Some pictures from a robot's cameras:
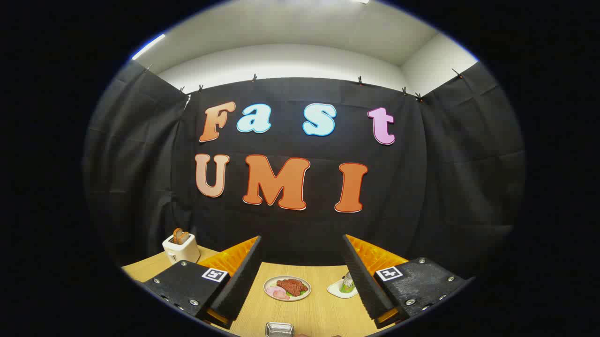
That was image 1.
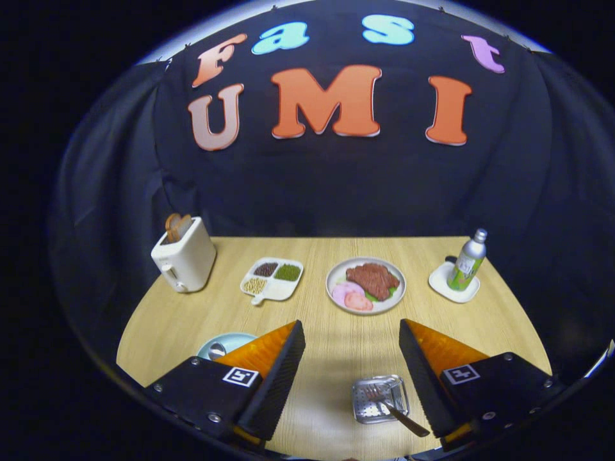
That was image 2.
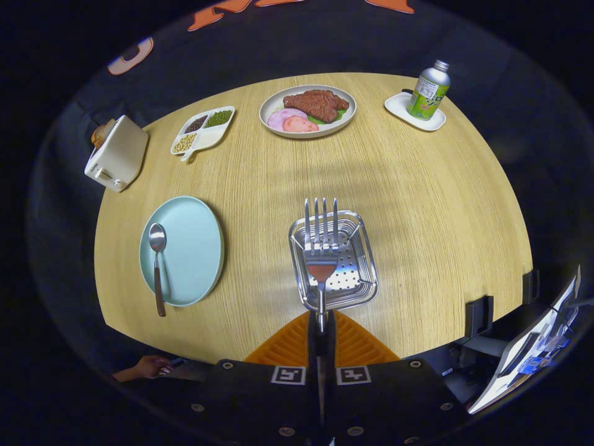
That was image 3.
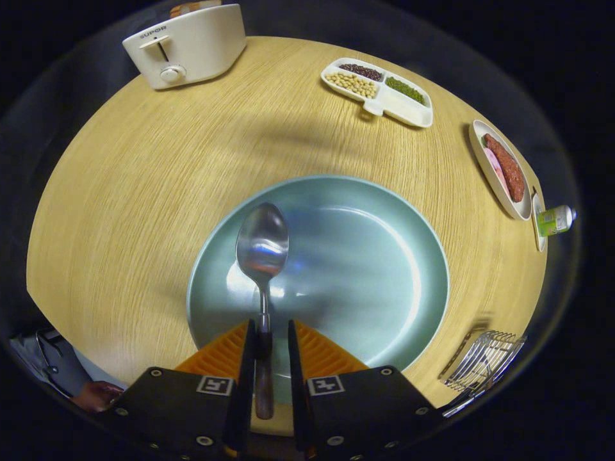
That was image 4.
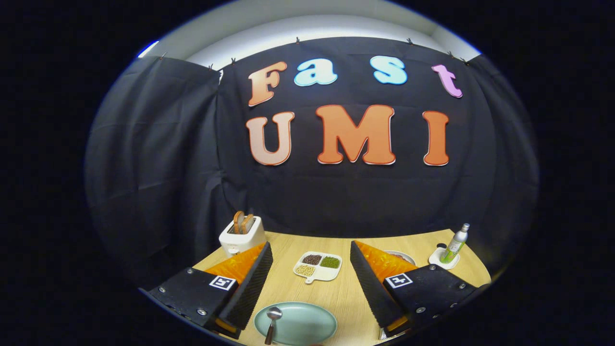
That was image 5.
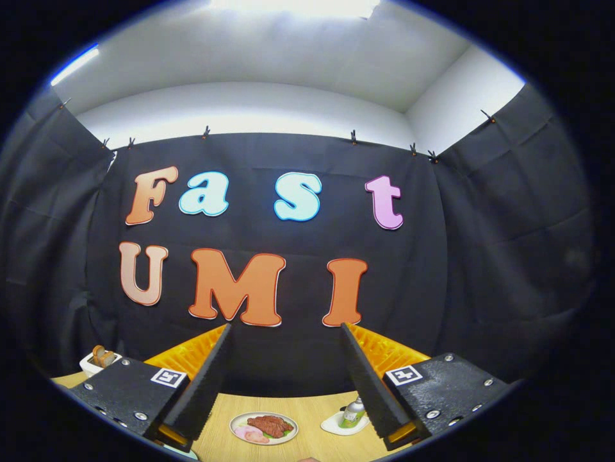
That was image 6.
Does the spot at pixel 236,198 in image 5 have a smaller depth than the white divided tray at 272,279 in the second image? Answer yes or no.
no
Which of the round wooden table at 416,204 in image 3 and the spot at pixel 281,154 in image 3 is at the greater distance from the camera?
spot at pixel 281,154 in image 3
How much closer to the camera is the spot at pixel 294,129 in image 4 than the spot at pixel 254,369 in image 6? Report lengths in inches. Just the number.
16.8
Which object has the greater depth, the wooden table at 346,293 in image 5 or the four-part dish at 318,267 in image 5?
four-part dish
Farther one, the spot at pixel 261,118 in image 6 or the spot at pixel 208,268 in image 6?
spot at pixel 261,118 in image 6
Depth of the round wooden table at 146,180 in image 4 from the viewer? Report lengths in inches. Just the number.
6.3
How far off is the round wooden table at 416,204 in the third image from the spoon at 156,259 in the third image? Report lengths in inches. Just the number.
18.8
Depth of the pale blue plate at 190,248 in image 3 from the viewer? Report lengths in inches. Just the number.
12.7
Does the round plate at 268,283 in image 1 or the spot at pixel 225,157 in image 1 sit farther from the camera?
spot at pixel 225,157 in image 1
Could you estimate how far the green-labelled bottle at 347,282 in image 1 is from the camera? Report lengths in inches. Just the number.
18.0
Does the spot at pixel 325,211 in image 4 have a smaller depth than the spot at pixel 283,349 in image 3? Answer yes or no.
no
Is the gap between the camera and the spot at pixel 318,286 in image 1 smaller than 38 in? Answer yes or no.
yes
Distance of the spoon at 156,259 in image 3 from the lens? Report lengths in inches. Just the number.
12.5
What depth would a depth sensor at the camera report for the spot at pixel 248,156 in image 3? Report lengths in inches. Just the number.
14.4
